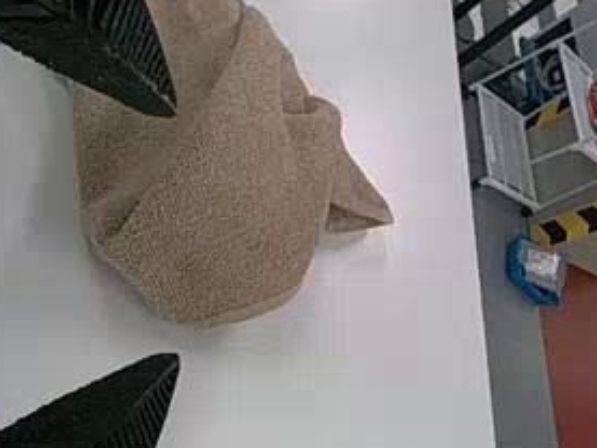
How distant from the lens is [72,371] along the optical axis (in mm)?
255

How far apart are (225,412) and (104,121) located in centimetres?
18.9

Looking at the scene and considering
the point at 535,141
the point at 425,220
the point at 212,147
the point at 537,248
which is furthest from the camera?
the point at 535,141

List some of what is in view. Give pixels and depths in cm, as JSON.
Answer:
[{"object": "towel", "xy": [225, 212], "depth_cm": 26.1}]

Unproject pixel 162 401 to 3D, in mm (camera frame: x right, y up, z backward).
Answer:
(-49, -65, -179)

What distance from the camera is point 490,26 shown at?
8.682 ft

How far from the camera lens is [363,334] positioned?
0.36 metres

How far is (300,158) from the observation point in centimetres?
30.6

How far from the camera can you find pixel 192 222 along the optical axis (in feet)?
0.84

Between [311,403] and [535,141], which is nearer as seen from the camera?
[311,403]

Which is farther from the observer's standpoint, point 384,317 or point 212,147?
point 384,317

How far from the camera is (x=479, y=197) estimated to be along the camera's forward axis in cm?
199.9

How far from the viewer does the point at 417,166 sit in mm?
470

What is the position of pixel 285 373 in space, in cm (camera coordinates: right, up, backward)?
(-0.8, -10.1, -31.6)

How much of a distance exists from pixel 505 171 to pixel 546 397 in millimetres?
1005

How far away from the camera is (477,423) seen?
393mm

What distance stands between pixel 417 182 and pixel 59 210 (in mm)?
312

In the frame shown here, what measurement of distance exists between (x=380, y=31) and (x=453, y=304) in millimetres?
309
